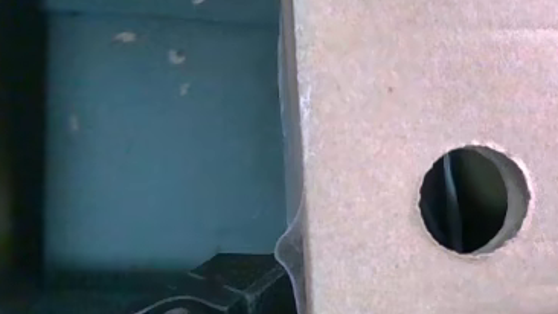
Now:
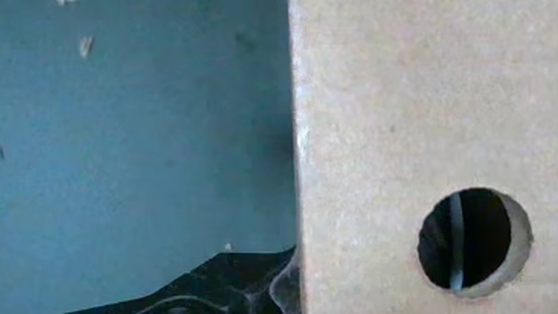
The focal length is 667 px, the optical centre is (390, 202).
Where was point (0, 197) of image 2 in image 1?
[125, 174]
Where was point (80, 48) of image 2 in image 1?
[181, 89]
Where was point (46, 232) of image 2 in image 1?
[149, 197]
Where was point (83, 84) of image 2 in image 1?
[181, 111]
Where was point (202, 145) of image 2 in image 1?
[247, 153]
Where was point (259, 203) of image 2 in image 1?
[279, 193]
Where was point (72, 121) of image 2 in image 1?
[172, 132]
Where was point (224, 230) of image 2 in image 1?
[255, 208]
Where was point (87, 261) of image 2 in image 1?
[170, 218]
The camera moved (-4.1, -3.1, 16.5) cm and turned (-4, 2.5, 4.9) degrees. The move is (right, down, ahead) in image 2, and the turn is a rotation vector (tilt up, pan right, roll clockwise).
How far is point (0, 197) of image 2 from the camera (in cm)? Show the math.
Same point in image 1: (125, 174)
Lens distortion: small
Without the rotation = (125, 174) rotated by (4, -2.5, -4.9) degrees = (86, 151)
Parallax in x = 86 - 0 = 86 px
Pixels from centre = 86 - 390 = -304 px
Depth = (focal length · move right - pixels from centre · move ahead) / parallax = (667 · (-4.1) - (-304) · 16.5) / 86 = (-2734.7 - (-5016)) / 86 = 2281.3 / 86 = 26.5 cm
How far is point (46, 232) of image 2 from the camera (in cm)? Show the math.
Same point in image 1: (149, 197)
Lens distortion: small
Without the rotation = (149, 197) rotated by (4, -2.5, -4.9) degrees = (114, 172)
Parallax in x = 114 - 46 = 68 px
Pixels from centre = 114 - 390 = -276 px
Depth = (focal length · move right - pixels from centre · move ahead) / parallax = (667 · (-4.1) - (-276) · 16.5) / 68 = (-2734.7 - (-4554)) / 68 = 1819.3 / 68 = 26.8 cm
